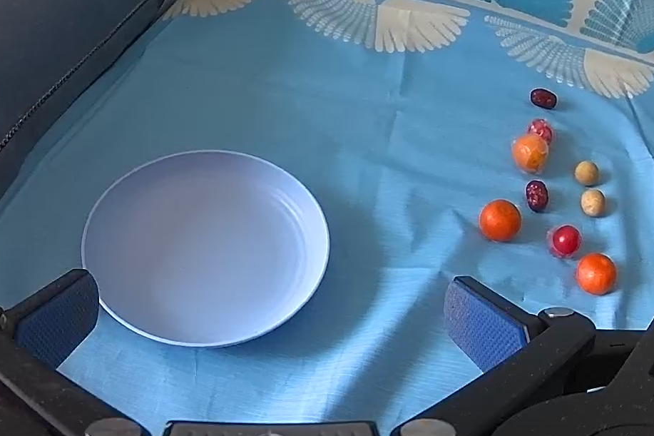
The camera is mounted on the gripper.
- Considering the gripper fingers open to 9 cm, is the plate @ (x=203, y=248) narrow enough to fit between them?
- No.
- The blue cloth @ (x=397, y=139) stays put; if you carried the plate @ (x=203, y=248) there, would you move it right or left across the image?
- Right.
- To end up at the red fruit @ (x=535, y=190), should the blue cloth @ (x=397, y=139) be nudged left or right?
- Right.
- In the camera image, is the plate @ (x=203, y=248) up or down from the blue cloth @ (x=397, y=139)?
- Down.
